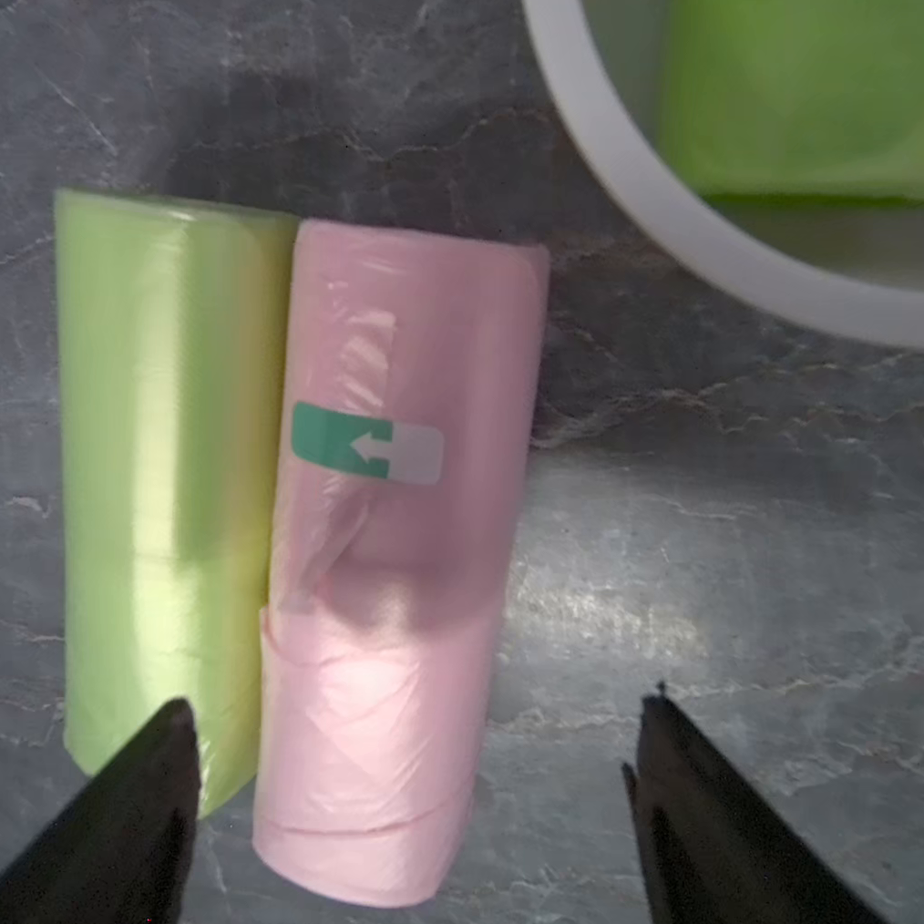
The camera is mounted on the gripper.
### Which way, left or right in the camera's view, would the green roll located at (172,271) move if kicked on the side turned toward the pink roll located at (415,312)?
Left

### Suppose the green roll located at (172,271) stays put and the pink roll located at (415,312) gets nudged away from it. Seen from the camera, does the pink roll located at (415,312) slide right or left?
Right

